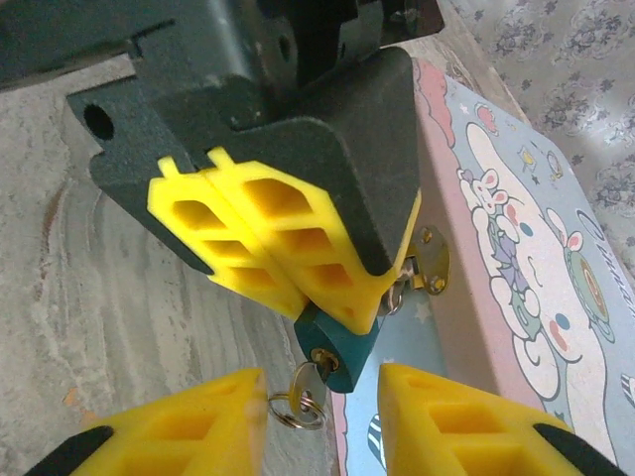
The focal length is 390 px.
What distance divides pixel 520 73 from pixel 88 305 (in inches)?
19.91

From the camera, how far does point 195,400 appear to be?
0.243 ft

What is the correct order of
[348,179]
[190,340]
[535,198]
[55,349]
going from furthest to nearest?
1. [535,198]
2. [190,340]
3. [55,349]
4. [348,179]

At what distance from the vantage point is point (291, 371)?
0.146 metres

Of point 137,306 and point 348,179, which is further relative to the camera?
point 137,306

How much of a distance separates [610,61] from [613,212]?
159 mm

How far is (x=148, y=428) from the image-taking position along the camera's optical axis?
65 mm

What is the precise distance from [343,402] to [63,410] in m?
0.095

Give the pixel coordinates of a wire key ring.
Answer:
[295,406]

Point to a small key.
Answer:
[320, 364]

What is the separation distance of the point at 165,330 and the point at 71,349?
0.026m

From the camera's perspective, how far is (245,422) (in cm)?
7.1

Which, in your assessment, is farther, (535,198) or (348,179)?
(535,198)

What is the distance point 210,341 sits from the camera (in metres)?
0.134

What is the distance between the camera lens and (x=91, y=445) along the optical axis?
2.38 inches

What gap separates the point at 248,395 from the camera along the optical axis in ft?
0.249

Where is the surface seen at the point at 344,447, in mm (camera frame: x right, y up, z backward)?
(10, -80, -146)

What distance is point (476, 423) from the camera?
0.072 meters

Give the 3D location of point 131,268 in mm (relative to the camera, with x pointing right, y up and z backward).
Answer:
(-63, -10, -129)
